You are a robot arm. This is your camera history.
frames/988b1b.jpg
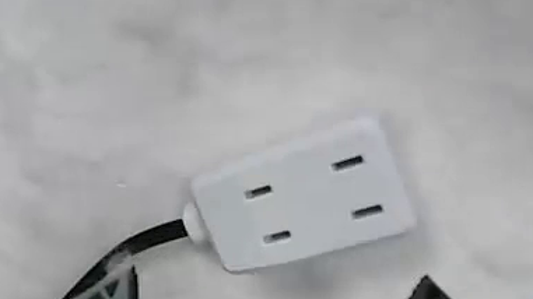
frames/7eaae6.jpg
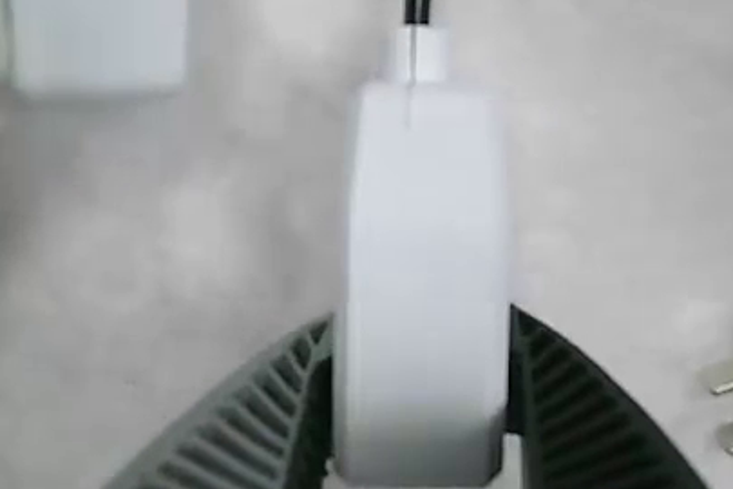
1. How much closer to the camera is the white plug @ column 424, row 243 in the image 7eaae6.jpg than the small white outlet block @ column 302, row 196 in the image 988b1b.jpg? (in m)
0.040
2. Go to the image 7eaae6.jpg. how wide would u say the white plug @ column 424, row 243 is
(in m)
0.021
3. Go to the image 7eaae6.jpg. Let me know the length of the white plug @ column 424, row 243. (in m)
0.058
